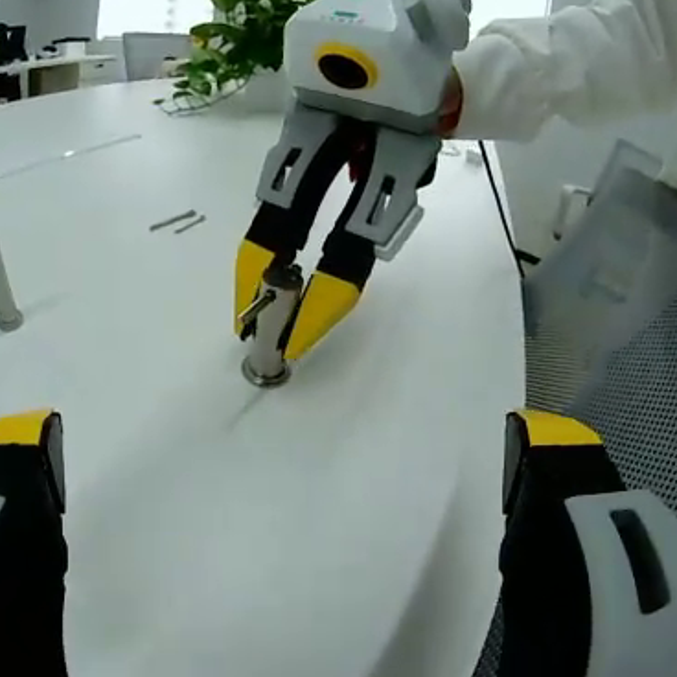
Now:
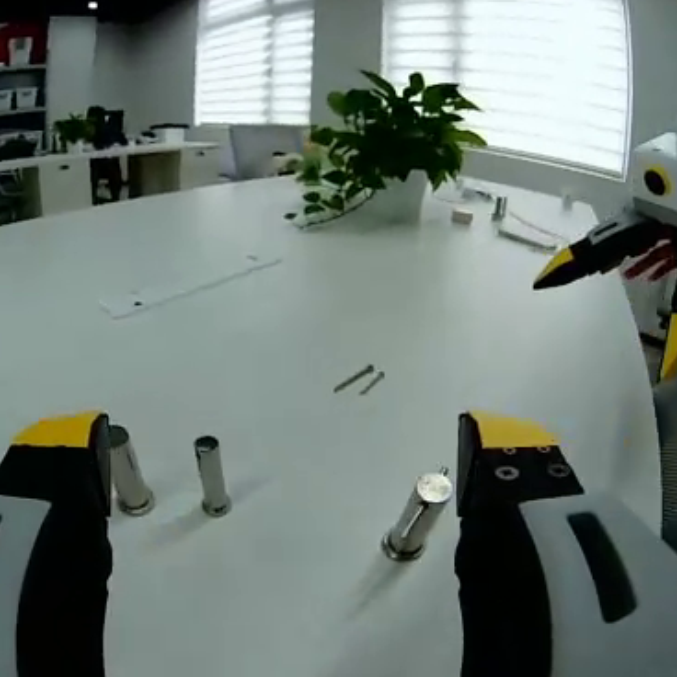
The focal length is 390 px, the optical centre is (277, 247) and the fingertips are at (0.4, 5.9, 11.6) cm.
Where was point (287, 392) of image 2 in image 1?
[105, 231]
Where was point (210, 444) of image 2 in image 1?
out of view
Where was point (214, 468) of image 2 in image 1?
out of view
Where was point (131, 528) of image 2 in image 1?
out of view
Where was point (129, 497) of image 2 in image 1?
out of view
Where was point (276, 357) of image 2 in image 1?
[105, 205]
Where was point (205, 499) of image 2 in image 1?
out of view
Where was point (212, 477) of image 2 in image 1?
out of view
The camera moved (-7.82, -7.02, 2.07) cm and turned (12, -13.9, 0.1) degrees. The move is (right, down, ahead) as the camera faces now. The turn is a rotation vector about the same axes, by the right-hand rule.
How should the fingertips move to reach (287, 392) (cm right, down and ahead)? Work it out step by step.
Match in image 1: (105, 231)
Lens distortion: too large to triangulate
Depth: about 32.0 cm
Right of the camera: about 0.9 cm
Down from the camera: about 12.5 cm
From the fingertips = (right, down, depth) - fingertips = (0.9, 12.5, 32.0) - (0.4, 5.9, 11.6) = (0.5, 6.6, 20.4) cm
Is that point where the fingertips would close? no
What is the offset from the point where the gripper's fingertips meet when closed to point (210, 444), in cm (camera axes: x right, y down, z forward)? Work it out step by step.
Match in image 1: out of view, so can't triangulate
Depth: about 18.5 cm
Right of the camera: about -3.5 cm
Down from the camera: about 10.4 cm
From the fingertips = (right, down, depth) - fingertips = (-3.5, 10.4, 18.5) - (0.4, 5.9, 11.6) = (-3.9, 4.5, 6.9) cm
Is that point where the fingertips would close? no
